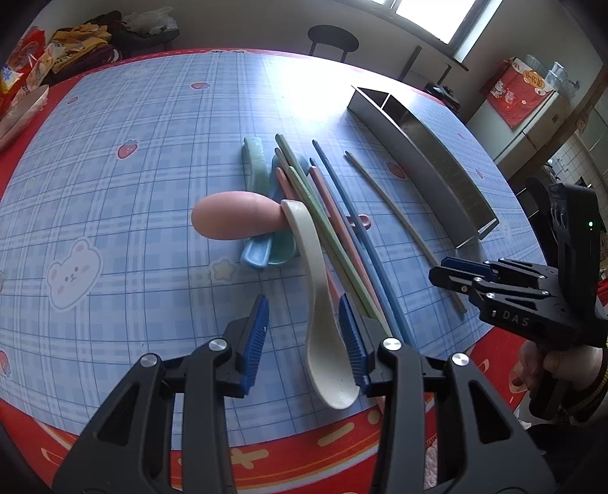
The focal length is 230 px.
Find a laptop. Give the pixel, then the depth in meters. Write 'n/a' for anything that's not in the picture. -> n/a
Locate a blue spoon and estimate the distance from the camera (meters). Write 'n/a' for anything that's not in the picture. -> (256, 254), 0.14 metres
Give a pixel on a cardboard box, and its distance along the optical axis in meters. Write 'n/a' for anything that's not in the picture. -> n/a
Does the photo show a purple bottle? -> Nope.
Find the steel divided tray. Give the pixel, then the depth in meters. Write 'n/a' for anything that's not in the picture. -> (436, 178), 0.24 metres
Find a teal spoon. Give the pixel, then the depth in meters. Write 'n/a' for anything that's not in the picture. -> (256, 164), 0.19 metres
